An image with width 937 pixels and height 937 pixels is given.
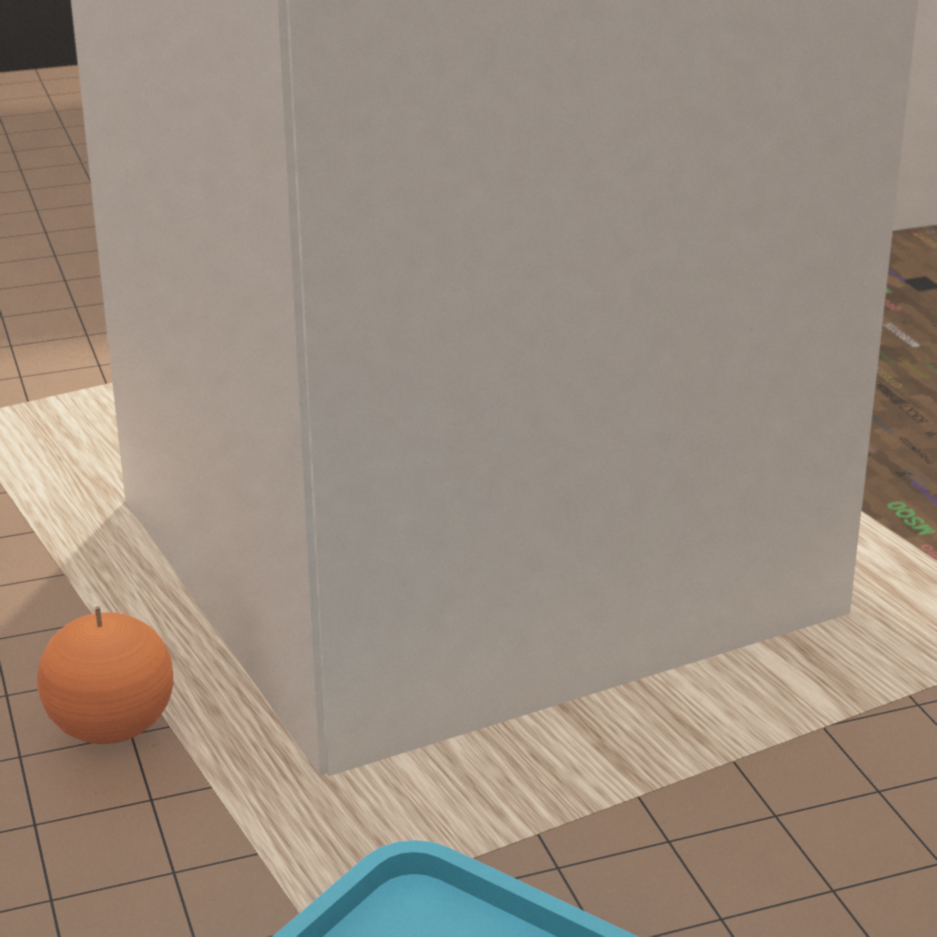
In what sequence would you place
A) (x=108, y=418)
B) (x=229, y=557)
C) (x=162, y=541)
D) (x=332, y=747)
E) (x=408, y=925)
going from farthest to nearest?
1. (x=108, y=418)
2. (x=162, y=541)
3. (x=229, y=557)
4. (x=332, y=747)
5. (x=408, y=925)

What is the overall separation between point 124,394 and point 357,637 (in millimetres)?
275

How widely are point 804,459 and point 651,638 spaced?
0.117 m

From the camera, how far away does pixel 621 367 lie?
0.838 metres

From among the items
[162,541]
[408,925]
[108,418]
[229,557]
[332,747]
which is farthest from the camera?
[108,418]

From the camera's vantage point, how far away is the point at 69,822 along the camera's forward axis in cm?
83.5

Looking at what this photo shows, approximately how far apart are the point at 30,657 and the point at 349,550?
23.1 cm

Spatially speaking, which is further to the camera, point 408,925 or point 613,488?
point 613,488

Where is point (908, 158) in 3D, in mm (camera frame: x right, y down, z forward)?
(772, -543, 3240)

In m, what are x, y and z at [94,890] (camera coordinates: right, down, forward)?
(-0.161, 0.182, 0.795)

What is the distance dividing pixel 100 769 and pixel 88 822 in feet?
0.126

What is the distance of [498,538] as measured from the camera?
848 mm

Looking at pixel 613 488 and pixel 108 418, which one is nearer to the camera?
pixel 613 488

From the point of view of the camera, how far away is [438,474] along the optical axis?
2.678ft

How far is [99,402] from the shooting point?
120.9 cm

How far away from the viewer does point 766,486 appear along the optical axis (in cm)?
91.3

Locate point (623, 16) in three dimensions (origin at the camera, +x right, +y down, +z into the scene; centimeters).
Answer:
(6.4, -18.6, 75.9)

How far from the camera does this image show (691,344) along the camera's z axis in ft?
2.793

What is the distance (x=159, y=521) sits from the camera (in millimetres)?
1029

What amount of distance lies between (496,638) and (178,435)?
8.10 inches

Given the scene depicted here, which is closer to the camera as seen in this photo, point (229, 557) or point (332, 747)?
point (332, 747)

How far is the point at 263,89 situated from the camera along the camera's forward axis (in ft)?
2.378

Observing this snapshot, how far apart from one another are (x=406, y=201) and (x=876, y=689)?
36.0 centimetres
